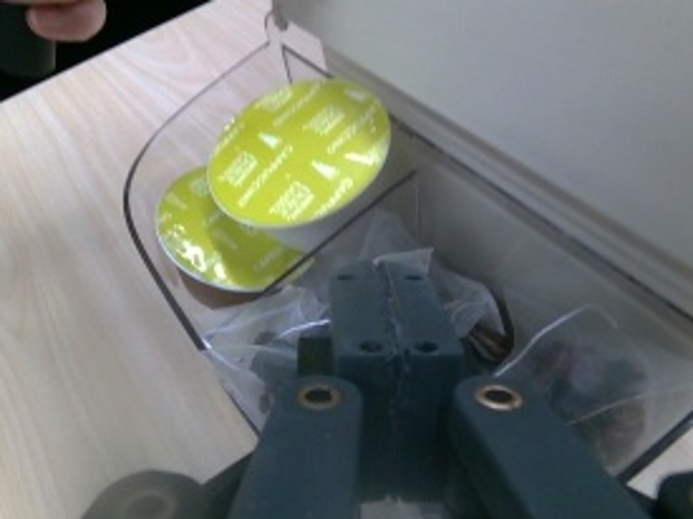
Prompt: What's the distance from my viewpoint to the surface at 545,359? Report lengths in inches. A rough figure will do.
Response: approx. 4 in

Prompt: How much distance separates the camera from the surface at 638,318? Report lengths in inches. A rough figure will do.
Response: approx. 4 in

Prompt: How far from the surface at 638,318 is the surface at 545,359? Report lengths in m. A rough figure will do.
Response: approx. 0.02 m

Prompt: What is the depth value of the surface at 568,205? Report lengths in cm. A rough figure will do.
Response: approx. 11 cm

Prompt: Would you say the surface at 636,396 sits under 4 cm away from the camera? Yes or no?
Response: no

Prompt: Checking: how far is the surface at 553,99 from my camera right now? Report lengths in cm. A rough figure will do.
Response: approx. 11 cm

